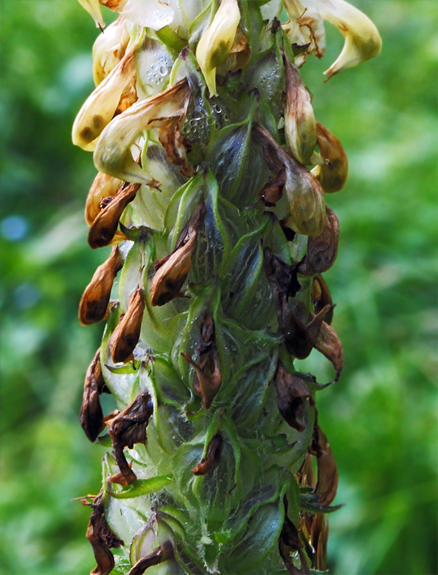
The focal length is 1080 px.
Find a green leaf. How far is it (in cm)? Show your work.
Position in the image: (143, 487)
Endpoints: (111, 496), (172, 478)
Size in the image = √((172 − 111)² + (496 − 478)²) = 64 px
Physical size ≈ 1.1 cm
Distance = focal length × physical size / size in the image = 1080 × 1.1 / 64 = 18.6 cm
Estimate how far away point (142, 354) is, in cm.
19.1
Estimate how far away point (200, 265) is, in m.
0.19
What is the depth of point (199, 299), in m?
0.18
